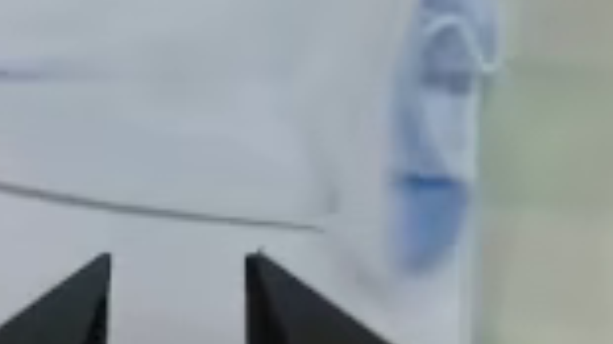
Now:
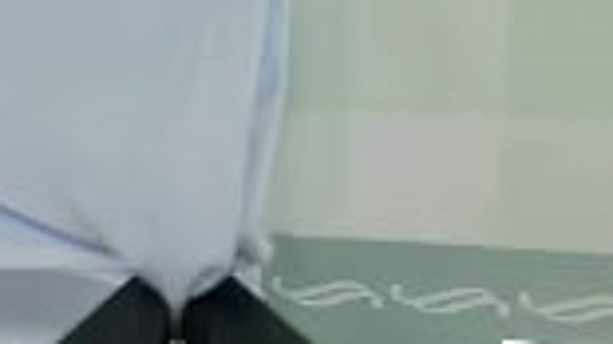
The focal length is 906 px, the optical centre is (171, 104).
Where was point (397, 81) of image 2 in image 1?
out of view
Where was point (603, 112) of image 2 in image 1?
out of view
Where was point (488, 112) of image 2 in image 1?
out of view
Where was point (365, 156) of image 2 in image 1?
out of view
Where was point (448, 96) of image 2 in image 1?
out of view
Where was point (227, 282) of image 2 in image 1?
on the gripper
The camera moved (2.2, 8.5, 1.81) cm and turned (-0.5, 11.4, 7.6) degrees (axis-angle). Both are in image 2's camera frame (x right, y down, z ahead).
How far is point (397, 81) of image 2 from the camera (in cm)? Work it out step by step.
In image 1: out of view, so can't triangulate
Depth by eye ≈ 26.0 cm
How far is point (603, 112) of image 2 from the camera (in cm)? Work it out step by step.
In image 1: out of view, so can't triangulate
Depth by eye ≈ 25.2 cm
